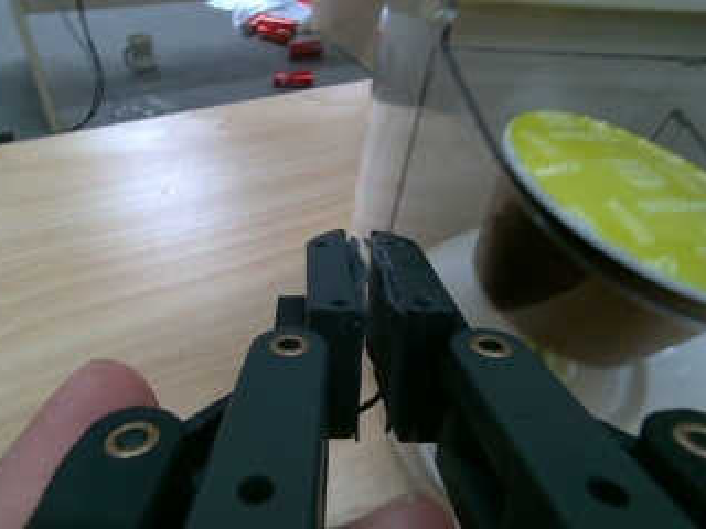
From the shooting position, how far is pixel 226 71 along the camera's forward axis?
1729mm

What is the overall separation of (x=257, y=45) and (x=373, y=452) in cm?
205.2

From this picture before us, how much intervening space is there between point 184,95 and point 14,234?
1533 mm

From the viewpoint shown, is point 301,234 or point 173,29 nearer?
point 301,234

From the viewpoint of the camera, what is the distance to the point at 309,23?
2141 mm

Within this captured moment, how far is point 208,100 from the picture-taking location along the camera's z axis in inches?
61.76

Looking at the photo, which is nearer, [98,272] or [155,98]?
[98,272]

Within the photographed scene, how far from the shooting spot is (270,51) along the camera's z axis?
6.244 ft

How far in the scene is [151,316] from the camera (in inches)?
7.31

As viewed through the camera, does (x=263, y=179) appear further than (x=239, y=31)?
No

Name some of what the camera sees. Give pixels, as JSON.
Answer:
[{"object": "yellow-lidded capsule", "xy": [640, 203]}]

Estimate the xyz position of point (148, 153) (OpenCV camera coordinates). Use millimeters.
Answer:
(-114, -62, 259)

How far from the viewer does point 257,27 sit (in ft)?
6.73

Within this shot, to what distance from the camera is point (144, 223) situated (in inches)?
8.68

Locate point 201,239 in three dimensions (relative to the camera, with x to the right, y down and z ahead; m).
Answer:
(-0.071, -0.012, 0.219)

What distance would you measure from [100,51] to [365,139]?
1.82m

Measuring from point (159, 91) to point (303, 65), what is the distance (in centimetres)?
58.6

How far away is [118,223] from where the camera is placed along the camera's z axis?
0.715 feet
